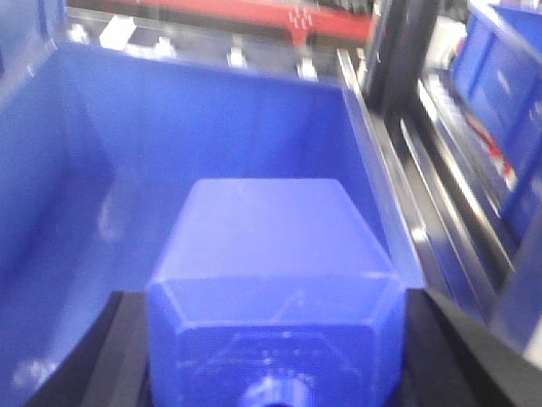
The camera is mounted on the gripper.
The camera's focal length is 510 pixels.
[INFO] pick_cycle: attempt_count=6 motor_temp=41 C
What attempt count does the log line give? 6 attempts
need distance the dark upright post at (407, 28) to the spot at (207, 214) 855 millimeters
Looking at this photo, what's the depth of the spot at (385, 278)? 86 millimeters
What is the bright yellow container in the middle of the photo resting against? The container in the middle is blue, not yellow.
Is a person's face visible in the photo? No, there is no face in view.
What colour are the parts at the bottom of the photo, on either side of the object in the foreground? They are black.
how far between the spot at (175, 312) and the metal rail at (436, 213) 696 millimeters
